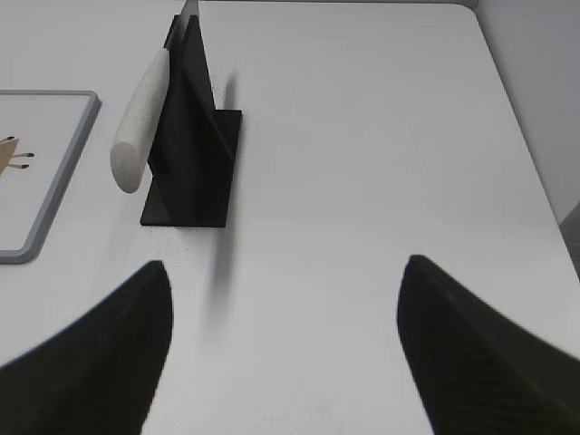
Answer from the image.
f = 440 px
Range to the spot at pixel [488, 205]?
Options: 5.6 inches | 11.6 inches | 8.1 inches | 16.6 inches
16.6 inches
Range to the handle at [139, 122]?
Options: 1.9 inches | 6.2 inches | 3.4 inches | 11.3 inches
11.3 inches
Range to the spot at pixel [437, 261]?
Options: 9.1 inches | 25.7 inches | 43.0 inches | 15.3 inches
15.3 inches
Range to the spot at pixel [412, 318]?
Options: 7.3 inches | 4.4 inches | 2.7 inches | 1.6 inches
4.4 inches
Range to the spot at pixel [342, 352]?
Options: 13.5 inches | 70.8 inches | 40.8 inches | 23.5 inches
13.5 inches
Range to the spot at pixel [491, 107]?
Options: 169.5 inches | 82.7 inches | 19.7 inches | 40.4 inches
19.7 inches
